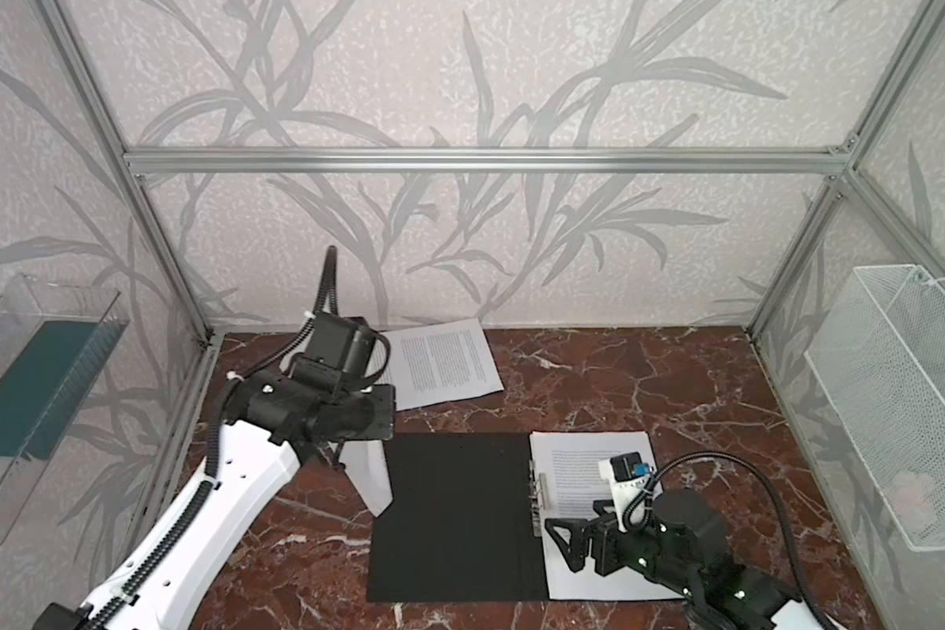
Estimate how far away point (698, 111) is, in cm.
92.8
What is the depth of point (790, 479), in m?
1.018
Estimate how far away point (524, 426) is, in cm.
109.4
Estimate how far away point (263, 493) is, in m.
0.492
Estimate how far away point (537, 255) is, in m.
1.144
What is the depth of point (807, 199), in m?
1.047
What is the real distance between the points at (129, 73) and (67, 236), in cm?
26.0
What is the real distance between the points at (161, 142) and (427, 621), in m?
0.871
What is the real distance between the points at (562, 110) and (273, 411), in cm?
70.2
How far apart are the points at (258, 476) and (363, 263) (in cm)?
74.3
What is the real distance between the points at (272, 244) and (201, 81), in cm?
30.4
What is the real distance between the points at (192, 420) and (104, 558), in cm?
27.9
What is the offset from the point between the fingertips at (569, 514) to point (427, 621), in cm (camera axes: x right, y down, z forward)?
-20.0, 16.7, 4.3
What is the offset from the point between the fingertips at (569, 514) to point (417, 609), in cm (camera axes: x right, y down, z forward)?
-21.6, 15.5, 5.9
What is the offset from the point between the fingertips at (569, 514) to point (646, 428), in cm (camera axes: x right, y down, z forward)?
19.5, -9.9, 26.5
